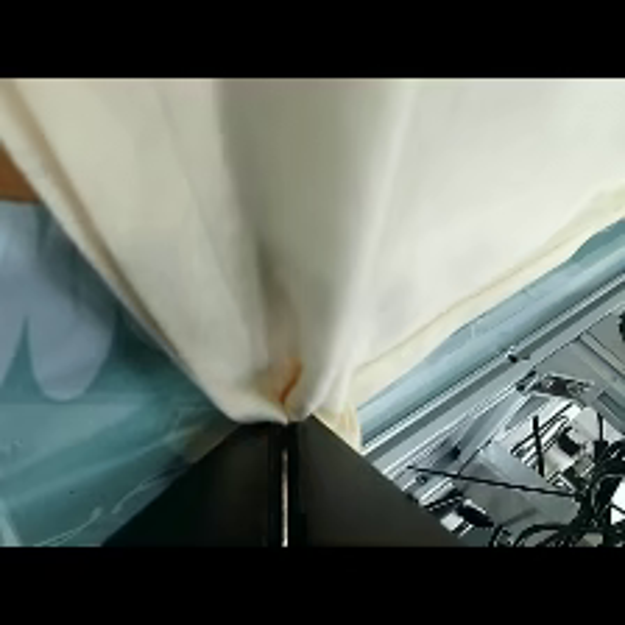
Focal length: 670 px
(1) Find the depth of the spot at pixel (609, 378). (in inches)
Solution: ~12.9 inches
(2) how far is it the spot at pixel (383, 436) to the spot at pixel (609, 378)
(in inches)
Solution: ~5.3 inches
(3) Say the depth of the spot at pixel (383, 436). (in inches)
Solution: ~10.5 inches
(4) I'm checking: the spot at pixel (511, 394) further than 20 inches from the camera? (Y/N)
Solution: N
